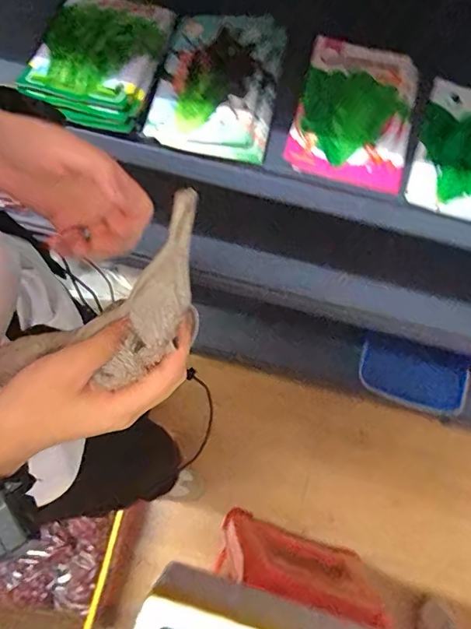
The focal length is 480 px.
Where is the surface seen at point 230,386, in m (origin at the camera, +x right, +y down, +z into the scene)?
(-0.015, 0.220, 1.464)

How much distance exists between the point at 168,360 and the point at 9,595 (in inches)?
46.65

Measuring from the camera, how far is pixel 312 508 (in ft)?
4.274

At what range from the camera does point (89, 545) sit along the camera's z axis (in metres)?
1.180

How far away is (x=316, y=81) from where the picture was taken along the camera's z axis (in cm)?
59.7

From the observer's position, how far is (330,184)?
55.8cm

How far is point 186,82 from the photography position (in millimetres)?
586

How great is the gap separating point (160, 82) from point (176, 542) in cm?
114.3

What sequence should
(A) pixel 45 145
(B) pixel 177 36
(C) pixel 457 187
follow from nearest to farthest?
1. (A) pixel 45 145
2. (C) pixel 457 187
3. (B) pixel 177 36

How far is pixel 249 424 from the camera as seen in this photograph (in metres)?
1.426

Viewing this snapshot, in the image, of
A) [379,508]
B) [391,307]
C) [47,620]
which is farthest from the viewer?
[379,508]

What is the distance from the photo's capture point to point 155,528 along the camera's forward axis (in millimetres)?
1313

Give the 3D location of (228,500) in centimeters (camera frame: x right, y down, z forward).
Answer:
(-1.9, 52.2, 134.5)

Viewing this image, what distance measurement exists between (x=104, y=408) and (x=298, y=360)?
105.5 cm

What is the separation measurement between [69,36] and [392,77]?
0.405 meters

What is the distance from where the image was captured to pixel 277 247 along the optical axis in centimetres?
103.1

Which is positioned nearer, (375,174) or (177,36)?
(375,174)

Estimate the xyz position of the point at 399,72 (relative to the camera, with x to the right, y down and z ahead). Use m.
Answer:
(0.204, -0.299, 0.594)

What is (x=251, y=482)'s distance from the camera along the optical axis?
1.358m

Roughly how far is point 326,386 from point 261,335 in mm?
220

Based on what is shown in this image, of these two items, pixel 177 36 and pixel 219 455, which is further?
pixel 219 455

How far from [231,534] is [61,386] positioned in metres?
1.085

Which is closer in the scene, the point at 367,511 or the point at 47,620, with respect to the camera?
the point at 47,620
